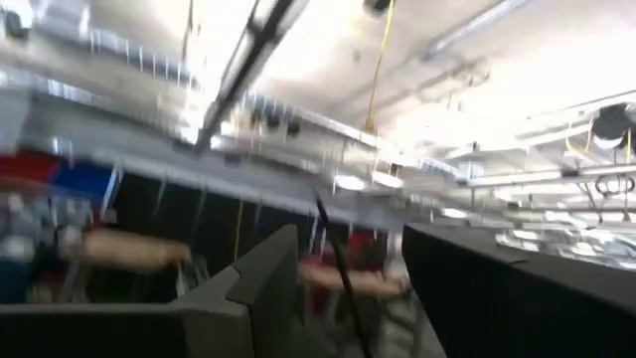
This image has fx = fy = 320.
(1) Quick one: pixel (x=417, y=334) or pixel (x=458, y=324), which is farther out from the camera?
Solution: Pixel (x=417, y=334)
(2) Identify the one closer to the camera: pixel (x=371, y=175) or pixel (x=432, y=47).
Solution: Pixel (x=432, y=47)
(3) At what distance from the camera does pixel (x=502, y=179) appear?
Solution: About 4.79 meters
